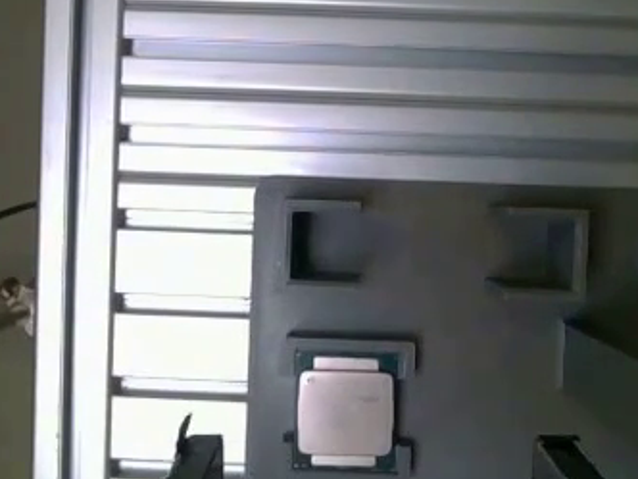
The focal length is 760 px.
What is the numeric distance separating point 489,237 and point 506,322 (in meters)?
0.040

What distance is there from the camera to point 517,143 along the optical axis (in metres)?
0.352

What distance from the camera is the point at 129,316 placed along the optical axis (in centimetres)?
35.9

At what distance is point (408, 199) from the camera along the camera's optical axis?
0.348 metres

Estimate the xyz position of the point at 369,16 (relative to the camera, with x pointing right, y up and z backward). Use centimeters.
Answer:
(2.4, 10.3, -35.0)

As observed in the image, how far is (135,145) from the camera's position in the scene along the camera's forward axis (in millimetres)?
354

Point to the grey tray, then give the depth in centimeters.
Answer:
(469,331), 35.0 centimeters

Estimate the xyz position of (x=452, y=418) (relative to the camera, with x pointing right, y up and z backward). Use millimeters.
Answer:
(62, -82, -352)

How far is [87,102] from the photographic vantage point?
0.358 metres

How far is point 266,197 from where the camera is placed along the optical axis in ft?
1.148

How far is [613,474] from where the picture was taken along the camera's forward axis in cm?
35.2

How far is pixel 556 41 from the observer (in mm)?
349

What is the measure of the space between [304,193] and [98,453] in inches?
6.20

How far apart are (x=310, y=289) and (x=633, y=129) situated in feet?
0.547

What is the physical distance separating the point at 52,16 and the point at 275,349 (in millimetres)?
186
